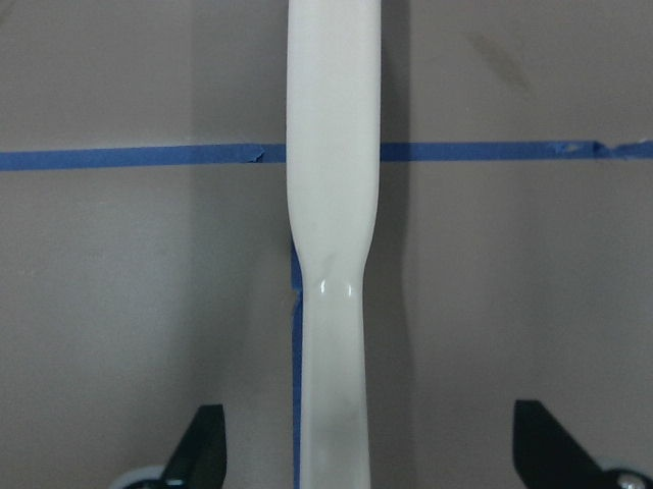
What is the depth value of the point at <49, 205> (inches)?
9.6 in
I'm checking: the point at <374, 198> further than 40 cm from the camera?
no
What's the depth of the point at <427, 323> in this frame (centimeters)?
23.9 cm
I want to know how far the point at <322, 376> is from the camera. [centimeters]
19.1 cm
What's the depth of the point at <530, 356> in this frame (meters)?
0.238 m
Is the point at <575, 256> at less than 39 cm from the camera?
yes
